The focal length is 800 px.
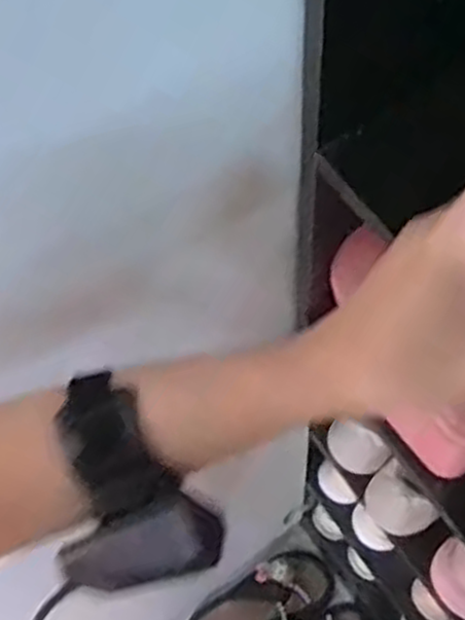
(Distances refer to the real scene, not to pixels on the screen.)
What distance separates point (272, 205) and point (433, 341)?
0.281 meters

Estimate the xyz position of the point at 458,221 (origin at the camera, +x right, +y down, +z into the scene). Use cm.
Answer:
(9.6, -3.8, 33.4)

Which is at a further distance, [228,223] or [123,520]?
[228,223]

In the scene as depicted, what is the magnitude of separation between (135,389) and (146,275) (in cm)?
21.9

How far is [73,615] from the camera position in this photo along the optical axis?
4.550 feet

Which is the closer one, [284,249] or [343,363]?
[343,363]

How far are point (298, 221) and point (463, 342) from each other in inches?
11.75

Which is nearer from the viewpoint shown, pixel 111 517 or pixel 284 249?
pixel 111 517

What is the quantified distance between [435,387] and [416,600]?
34.78 inches

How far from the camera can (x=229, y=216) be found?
22.97 inches

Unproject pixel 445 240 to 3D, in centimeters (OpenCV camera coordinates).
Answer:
(9.1, -3.0, 33.5)

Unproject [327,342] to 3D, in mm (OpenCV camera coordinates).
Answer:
(41, 14, 341)

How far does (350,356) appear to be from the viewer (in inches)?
13.25

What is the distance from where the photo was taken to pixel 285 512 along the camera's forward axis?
1.394 m

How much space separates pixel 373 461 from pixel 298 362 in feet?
2.068

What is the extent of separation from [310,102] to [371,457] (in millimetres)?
545

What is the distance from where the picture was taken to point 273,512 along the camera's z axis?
1.408 m

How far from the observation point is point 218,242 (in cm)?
59.5

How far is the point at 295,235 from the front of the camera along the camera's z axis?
63.4 centimetres

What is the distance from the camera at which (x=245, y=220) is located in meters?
0.596

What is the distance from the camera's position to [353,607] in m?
1.435
